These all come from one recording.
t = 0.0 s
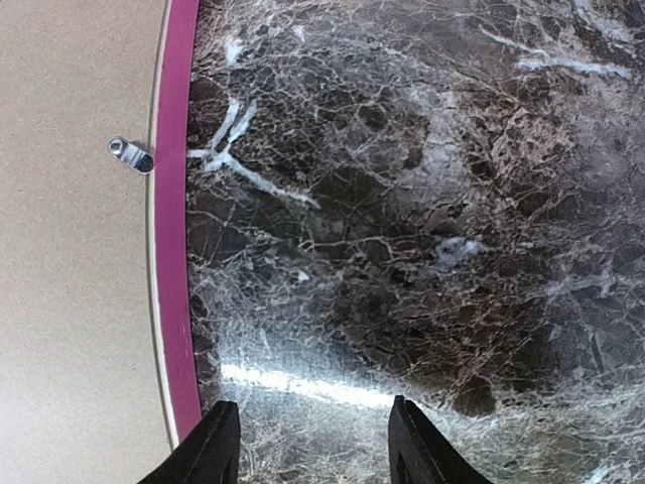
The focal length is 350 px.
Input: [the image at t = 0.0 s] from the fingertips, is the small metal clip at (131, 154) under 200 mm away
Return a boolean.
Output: True
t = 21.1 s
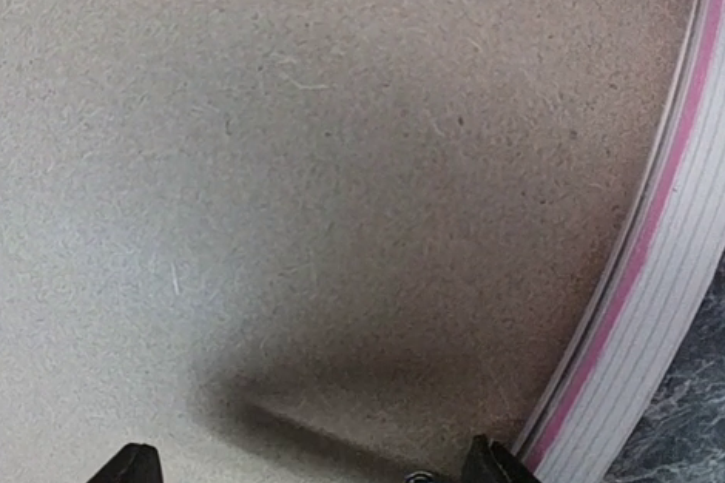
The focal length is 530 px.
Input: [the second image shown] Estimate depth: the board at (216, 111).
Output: 105 mm
